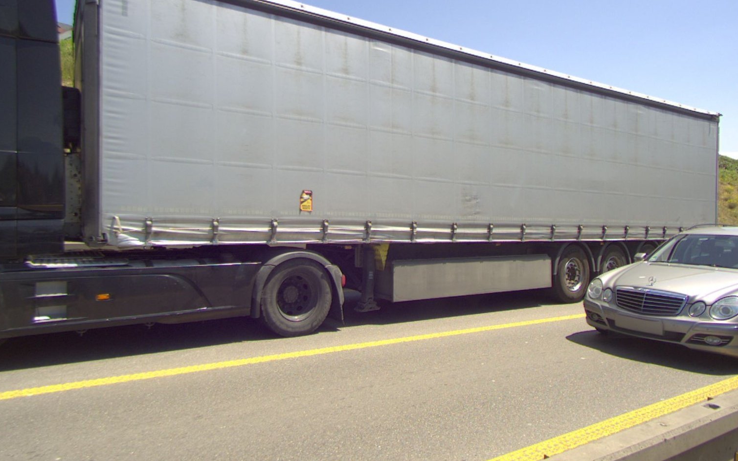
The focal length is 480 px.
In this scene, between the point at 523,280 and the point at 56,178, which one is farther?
the point at 523,280

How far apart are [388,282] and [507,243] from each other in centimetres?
253

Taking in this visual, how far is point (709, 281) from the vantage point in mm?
5624

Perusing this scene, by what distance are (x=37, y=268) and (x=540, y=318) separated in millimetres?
6471

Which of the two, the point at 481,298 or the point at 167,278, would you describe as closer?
the point at 167,278

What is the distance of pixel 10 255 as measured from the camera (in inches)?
167

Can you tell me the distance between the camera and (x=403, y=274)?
7112mm

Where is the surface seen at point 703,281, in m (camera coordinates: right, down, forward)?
(3.74, 0.54, 5.68)

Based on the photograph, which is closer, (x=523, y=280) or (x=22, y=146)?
(x=22, y=146)

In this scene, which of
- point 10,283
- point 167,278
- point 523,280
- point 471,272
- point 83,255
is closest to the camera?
point 10,283

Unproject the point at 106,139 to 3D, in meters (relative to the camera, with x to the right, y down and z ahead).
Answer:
(-2.60, -0.87, 4.59)

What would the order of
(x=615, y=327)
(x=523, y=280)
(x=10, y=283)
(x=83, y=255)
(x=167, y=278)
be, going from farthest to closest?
(x=523, y=280) → (x=615, y=327) → (x=167, y=278) → (x=83, y=255) → (x=10, y=283)

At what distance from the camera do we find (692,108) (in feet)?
38.5

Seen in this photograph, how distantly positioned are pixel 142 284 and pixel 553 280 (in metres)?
6.97

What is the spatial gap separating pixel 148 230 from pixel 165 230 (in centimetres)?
80

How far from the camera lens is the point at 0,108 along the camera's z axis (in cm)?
409

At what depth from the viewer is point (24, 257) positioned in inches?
170

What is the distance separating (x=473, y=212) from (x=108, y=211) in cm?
515

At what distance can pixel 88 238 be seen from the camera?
4.67 meters

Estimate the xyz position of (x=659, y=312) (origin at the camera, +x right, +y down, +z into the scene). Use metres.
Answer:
(3.42, 0.92, 5.97)

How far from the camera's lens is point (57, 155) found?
445cm

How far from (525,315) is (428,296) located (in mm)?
1839

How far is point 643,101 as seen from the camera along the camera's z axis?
34.0 ft
